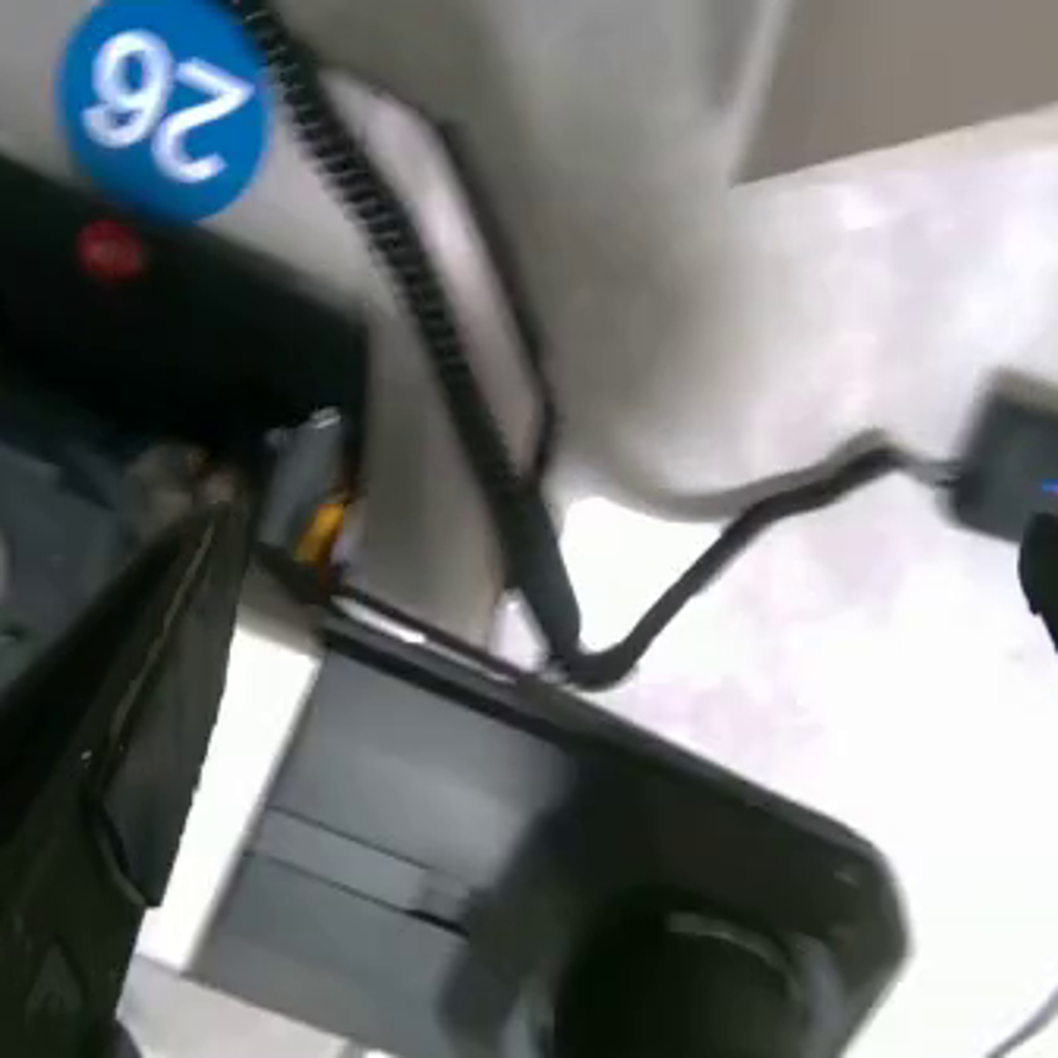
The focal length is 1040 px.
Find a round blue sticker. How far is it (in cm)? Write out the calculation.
Location: (162, 67)
Opposite edges: (61, 111), (269, 111)
Apparent size = 269 - 61 = 208 px
Physical size ~ 9.5 cm
Distance from the camera = focal length * physical size / apparent size = 1040 * 9.5 / 208 = 47.5 cm
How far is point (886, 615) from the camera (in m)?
0.791
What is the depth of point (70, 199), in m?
0.477
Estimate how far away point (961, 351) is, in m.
0.723
